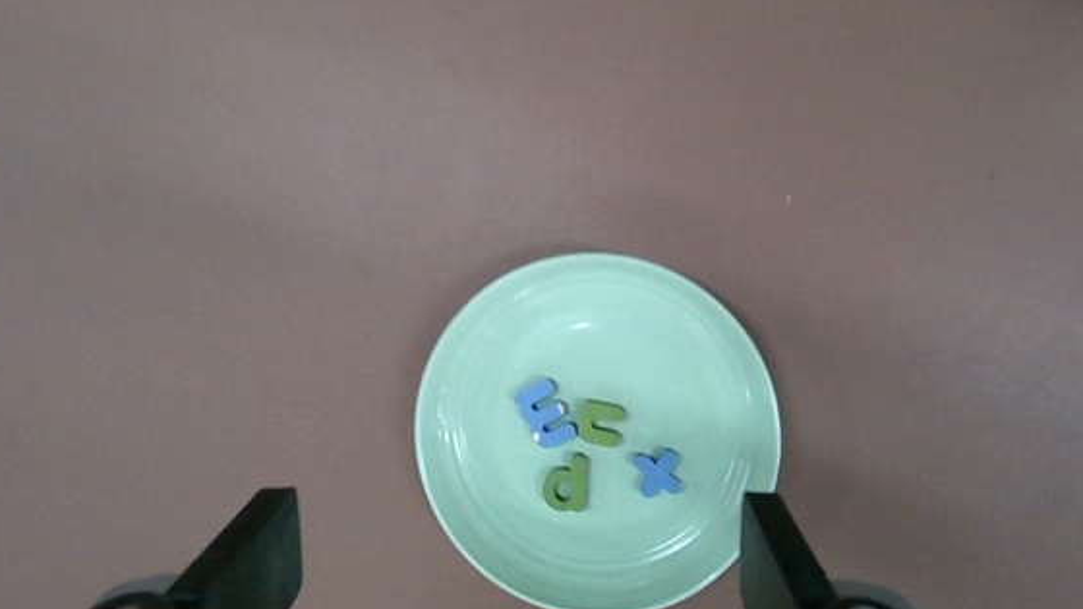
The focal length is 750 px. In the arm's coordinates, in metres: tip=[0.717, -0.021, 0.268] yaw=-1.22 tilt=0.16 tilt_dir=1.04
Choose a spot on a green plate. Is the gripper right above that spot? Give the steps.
Green plate: pixel (631, 337)
Going straight down, the gripper lands at: (598, 373)
Offset right in the picture ≈ 0.019 m
Offset up in the picture ≈ 0.021 m
Picture right, in the arm's axes = (cos(yaw), sin(yaw)) = (cos(-1.22), sin(-1.22)) = (0.344, -0.939)
Picture up, in the arm's axes = (-sin(yaw), cos(yaw)) = (0.939, 0.344)
Move = offset right · picture right + offset up · picture up = 0.019 · (0.344, -0.939) + 0.021 · (0.939, 0.344) = (0.026, -0.011) m
Target = tip + move = (0.717, -0.021) + (0.026, -0.011) = (0.743, -0.032) m
Length of the move = √(0.026² + (-0.011)²) = 0.028 m
Lined up (within 0.02 m)? 0.028 ≥ 0.02, so no
